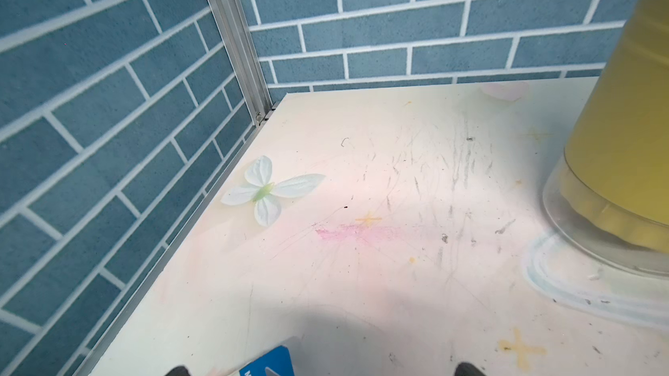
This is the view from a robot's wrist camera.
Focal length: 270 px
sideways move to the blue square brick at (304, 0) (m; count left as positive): +0.02
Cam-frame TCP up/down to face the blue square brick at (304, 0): up
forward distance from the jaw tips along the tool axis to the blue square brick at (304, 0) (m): 0.39
